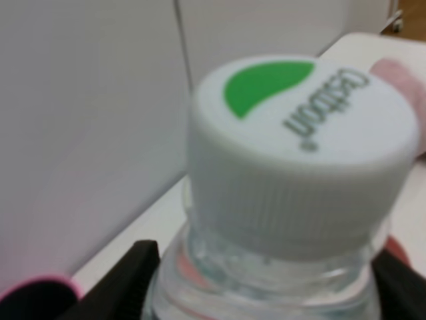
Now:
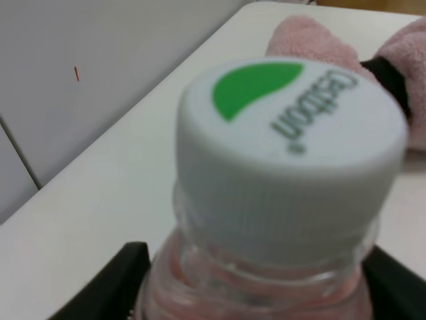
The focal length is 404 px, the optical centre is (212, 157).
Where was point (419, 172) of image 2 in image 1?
out of view
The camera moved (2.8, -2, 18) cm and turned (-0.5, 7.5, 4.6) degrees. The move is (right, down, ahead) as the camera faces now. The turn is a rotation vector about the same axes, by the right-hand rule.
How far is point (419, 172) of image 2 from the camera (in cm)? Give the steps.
Same point in image 1: out of view, so can't triangulate
Estimated depth ≈ 31.8 cm
